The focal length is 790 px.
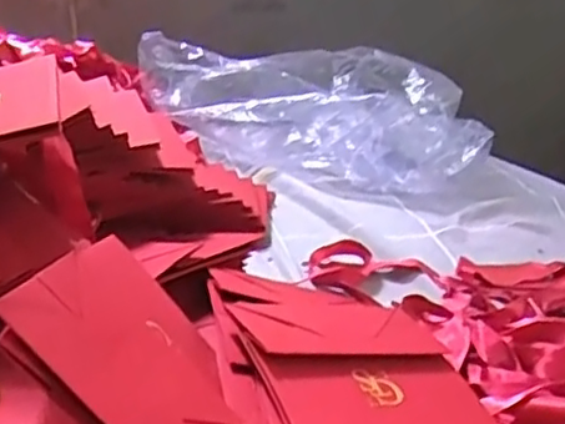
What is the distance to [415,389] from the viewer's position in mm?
487

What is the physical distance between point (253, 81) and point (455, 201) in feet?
1.005

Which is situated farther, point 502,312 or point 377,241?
point 377,241

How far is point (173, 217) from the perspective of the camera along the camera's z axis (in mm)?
733

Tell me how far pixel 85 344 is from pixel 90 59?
635 mm

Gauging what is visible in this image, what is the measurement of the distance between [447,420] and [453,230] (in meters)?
0.365

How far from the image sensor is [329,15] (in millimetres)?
1413

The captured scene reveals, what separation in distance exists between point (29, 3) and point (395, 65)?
0.645 meters

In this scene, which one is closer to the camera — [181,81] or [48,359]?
[48,359]

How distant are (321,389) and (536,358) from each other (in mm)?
163

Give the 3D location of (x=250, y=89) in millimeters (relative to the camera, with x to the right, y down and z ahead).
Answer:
(-42, -159, 1023)

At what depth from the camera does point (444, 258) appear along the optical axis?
76.8 centimetres

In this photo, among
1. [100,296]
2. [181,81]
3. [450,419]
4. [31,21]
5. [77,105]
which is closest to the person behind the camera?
[100,296]

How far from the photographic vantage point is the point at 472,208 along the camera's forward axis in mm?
842

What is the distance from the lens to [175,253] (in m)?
0.627

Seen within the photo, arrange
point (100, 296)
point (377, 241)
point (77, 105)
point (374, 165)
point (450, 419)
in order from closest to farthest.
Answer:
point (100, 296) → point (450, 419) → point (77, 105) → point (377, 241) → point (374, 165)

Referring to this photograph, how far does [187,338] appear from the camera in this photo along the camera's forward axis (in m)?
0.491

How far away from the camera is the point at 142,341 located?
1.411 feet

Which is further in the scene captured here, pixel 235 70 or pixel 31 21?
pixel 31 21

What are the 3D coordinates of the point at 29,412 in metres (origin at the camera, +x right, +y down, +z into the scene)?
(-0.130, 0.103, 0.405)

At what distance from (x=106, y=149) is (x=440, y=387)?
1.155 feet

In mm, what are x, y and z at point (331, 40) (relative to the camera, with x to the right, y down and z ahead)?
(89, -312, 1441)

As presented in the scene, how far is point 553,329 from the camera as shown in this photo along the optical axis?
0.591 meters
